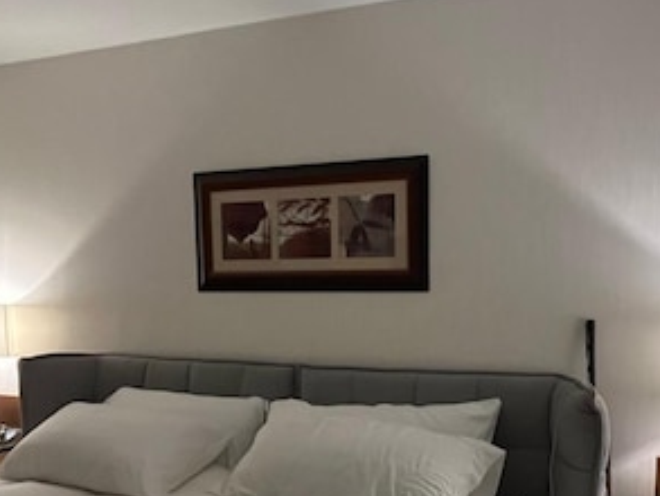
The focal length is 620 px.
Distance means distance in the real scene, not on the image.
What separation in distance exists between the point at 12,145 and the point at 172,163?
932 millimetres

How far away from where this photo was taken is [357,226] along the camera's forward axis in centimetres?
244

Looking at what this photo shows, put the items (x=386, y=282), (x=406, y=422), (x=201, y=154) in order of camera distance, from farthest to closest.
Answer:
(x=201, y=154)
(x=386, y=282)
(x=406, y=422)

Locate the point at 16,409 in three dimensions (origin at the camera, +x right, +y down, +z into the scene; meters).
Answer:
(-1.51, 0.81, 3.12)

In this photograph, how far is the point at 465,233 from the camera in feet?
7.44

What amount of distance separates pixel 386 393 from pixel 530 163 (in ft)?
3.18

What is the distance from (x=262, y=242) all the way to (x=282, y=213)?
15cm

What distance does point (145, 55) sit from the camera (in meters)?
2.95

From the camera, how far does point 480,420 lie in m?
1.93

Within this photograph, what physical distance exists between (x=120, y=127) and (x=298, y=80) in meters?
0.90

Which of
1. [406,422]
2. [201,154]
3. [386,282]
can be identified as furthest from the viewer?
[201,154]

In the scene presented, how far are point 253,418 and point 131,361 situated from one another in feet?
2.47

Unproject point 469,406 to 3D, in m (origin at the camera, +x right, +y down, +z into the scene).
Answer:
(0.47, 0.54, 1.98)

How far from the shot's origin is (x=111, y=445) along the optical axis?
2006 mm

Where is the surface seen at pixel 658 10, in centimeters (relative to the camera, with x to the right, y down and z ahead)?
(108, -76, 205)

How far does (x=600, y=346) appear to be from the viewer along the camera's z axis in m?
2.02

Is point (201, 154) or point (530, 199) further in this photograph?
point (201, 154)

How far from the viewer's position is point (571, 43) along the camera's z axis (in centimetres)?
217

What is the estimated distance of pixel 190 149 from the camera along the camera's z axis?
9.26 ft

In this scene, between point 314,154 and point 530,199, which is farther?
point 314,154

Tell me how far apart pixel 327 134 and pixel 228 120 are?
1.52 ft

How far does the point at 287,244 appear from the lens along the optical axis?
257 centimetres
